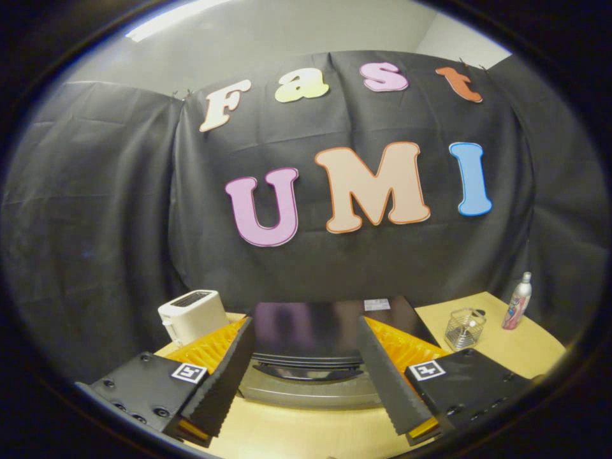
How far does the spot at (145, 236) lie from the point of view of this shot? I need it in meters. 0.704
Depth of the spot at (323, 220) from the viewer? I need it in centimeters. 69.2
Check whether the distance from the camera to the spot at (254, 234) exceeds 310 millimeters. Yes.
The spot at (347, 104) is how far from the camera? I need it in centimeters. 64.5
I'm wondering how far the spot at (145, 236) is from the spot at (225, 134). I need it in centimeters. 61.8
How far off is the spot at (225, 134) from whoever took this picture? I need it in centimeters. 78.6
